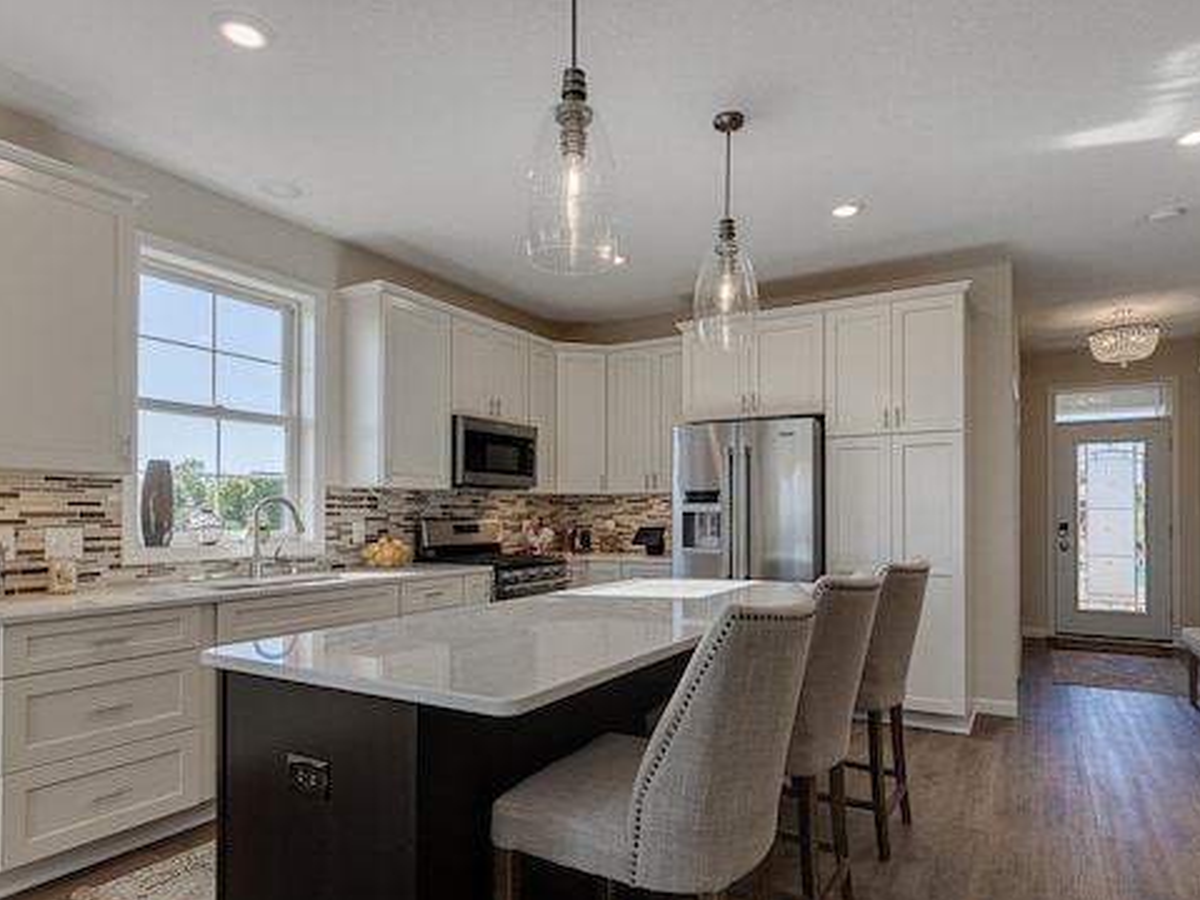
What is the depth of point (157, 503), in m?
3.23
